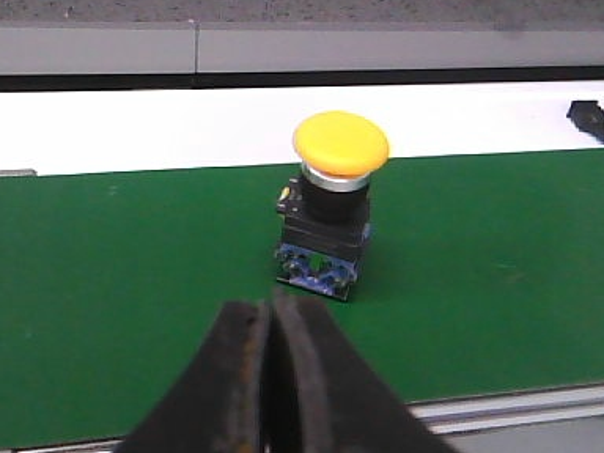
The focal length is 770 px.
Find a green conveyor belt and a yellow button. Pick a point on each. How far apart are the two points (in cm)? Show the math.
Green conveyor belt: at (10, 310), depth ≈ 32.1 cm
Yellow button: at (338, 143), depth ≈ 31.1 cm
Difference across the image ≈ 15.1 cm
Depth difference = 32.1 - 31.1 = 1.0 cm
Distance = sqrt(difference across the image^2 + depth difference^2) = sqrt(15.1^2 + 1.0^2) = 15.1 cm
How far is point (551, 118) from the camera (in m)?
0.599
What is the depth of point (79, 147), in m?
0.520
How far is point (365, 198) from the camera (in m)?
0.324
